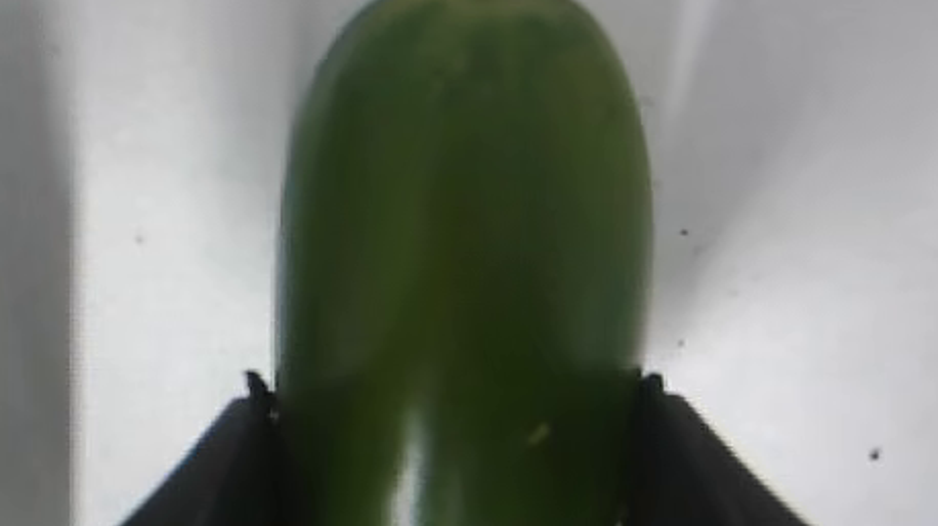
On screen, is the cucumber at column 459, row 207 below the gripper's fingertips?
no
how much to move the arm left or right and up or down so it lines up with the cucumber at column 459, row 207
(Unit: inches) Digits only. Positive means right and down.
(0.0, -1.4)
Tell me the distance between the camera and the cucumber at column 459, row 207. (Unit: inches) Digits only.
4.0
